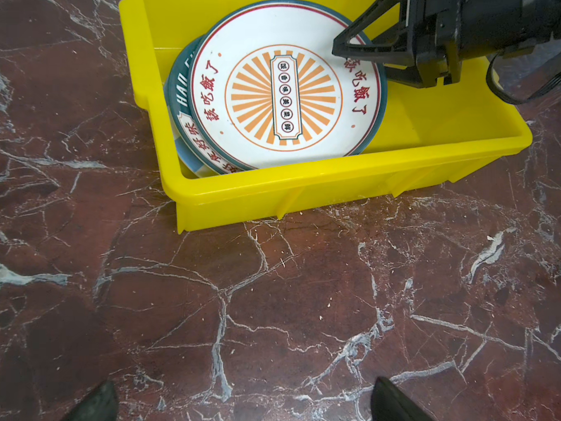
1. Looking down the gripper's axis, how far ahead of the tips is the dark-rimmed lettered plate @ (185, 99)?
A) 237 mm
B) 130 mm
A) 237 mm
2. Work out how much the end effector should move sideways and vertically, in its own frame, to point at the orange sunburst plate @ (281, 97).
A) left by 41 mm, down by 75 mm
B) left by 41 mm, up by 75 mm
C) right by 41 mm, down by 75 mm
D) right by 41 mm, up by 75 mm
D) right by 41 mm, up by 75 mm
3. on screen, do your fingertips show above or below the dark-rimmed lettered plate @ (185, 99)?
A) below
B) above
A) below
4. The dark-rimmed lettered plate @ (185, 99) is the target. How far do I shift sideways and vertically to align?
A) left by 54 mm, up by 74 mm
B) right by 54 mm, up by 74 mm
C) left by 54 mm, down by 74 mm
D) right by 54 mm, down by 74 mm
A) left by 54 mm, up by 74 mm
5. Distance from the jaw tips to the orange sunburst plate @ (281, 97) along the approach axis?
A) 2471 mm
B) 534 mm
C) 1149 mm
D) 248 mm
D) 248 mm
